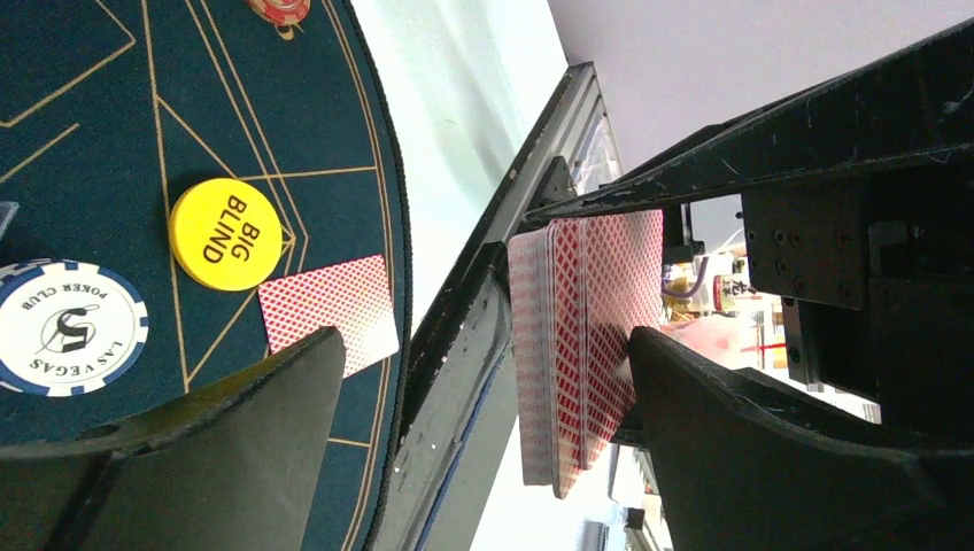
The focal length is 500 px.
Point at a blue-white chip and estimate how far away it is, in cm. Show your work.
Location: (72, 307)
Opposite edges: (74, 262), (74, 395)
Apparent size = 395 - 262 = 133 px
Real size ≈ 4.0 cm
Distance from the camera = focal length · real size / apparent size = 500 · 4.0 / 133 = 15.0 cm
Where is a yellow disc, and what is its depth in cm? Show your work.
Location: (224, 224)
Opposite edges: (169, 234), (280, 234)
Apparent size = 280 - 169 = 111 px
Real size ≈ 4.9 cm
Distance from the camera = focal length · real size / apparent size = 500 · 4.9 / 111 = 22.1 cm
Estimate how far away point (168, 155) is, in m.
0.20
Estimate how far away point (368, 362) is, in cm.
29.4
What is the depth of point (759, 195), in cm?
16.4
